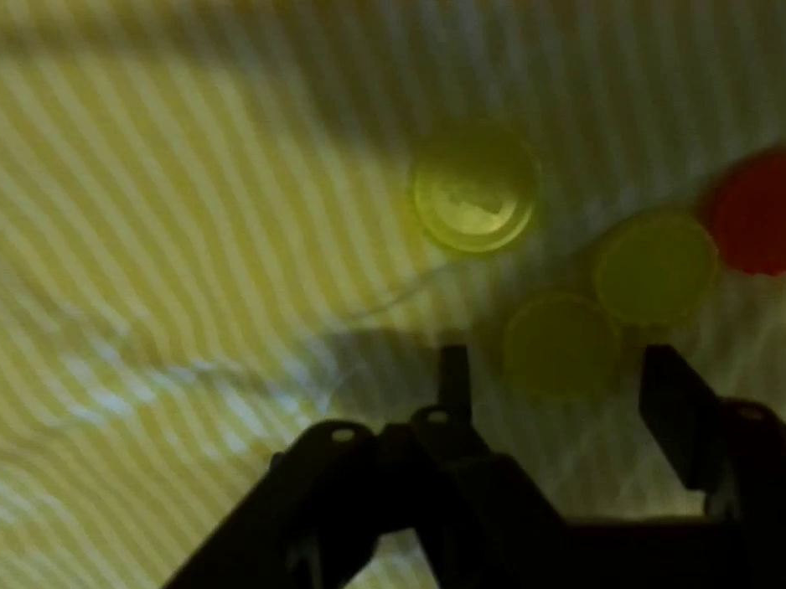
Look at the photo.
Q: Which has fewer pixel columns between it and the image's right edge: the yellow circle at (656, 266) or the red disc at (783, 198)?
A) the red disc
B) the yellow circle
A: A
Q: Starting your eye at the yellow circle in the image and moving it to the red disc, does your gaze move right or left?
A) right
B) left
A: A
